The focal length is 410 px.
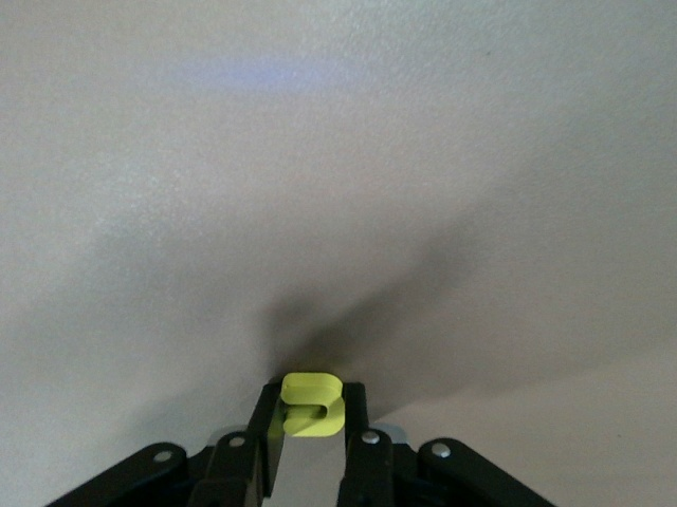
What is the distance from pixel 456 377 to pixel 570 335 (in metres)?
0.044

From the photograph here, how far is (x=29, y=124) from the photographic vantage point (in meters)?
0.130

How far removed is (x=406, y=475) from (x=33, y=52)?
0.537ft

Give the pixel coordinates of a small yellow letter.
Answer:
(313, 406)

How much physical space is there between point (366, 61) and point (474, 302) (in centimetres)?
8.8

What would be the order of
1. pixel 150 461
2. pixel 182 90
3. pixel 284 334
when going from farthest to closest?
pixel 284 334, pixel 182 90, pixel 150 461

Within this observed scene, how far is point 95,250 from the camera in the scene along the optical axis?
142 mm

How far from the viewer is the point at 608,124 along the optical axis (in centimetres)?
12.7

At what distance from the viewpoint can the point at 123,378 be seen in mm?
158

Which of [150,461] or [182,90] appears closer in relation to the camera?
[150,461]

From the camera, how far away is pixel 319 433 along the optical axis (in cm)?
15.0

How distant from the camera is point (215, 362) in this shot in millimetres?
155

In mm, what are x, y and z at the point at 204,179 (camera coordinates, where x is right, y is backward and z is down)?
(-45, -134, -25)

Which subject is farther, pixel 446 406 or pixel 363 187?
pixel 446 406

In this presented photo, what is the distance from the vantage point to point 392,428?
6.41 inches

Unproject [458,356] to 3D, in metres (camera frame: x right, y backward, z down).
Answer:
(0.044, -0.153, 0.038)

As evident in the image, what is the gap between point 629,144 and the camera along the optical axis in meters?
0.128

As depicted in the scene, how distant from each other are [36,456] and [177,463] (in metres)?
0.113
